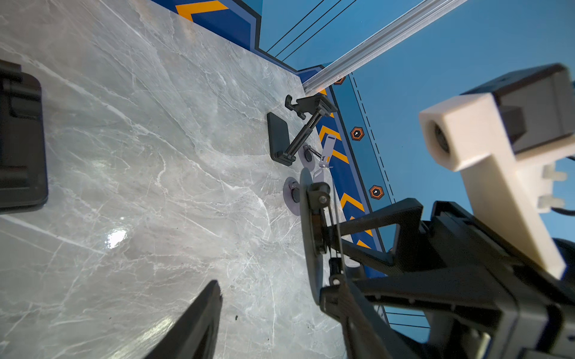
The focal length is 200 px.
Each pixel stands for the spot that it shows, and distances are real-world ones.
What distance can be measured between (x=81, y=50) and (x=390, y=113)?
0.689 meters

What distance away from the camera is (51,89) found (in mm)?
191

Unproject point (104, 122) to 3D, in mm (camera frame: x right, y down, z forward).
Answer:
(-191, -55, 217)

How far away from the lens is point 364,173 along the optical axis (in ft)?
2.239

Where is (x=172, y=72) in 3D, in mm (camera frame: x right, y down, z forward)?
(-162, -147, 303)

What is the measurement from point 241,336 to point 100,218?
220 mm

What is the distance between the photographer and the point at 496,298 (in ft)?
0.277

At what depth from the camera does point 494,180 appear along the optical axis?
0.101m

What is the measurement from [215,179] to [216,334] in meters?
0.239

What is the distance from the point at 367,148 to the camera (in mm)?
670

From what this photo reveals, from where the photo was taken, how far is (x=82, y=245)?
18.0cm

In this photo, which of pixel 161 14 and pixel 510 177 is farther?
pixel 161 14

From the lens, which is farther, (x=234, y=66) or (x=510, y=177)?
(x=234, y=66)

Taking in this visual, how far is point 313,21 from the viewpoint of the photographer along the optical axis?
47.0cm

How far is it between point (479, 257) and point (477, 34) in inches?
26.12

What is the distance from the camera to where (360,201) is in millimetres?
700

